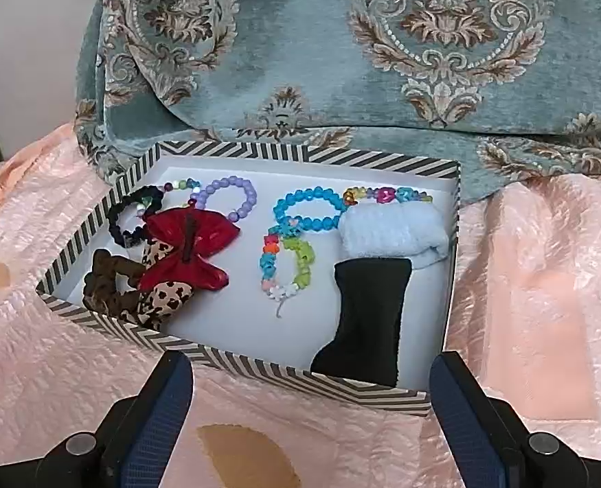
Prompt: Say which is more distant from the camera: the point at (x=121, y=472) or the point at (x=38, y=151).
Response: point at (x=38, y=151)

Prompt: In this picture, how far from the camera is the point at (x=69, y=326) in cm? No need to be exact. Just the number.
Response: 33

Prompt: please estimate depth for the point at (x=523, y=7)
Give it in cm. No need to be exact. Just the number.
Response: 34

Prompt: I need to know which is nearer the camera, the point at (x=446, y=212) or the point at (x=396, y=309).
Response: point at (x=396, y=309)

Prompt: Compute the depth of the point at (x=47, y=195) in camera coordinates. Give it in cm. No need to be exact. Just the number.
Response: 48

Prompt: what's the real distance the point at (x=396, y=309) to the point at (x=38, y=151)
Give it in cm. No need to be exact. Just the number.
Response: 61

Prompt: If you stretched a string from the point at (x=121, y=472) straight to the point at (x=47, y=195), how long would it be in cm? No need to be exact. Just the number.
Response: 52

